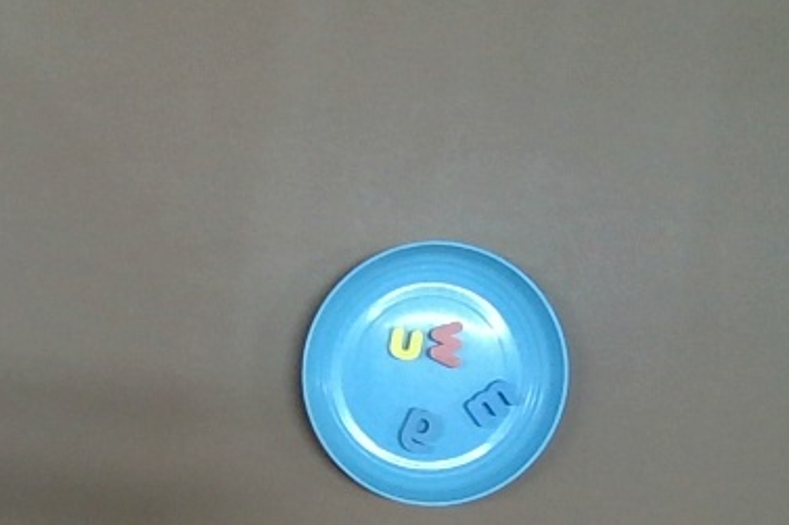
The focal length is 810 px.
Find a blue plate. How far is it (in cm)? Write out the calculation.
Position in the image: (434, 364)
Edge pixels: (304, 374), (568, 374)
Apparent size = 568 - 304 = 264 px
True size ≈ 19.6 cm
Distance from the camera = focal length · true size / apparent size = 810 · 19.6 / 264 = 60.1 cm
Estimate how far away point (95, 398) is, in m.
0.631
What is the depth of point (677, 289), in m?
0.617
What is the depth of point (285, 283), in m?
0.624
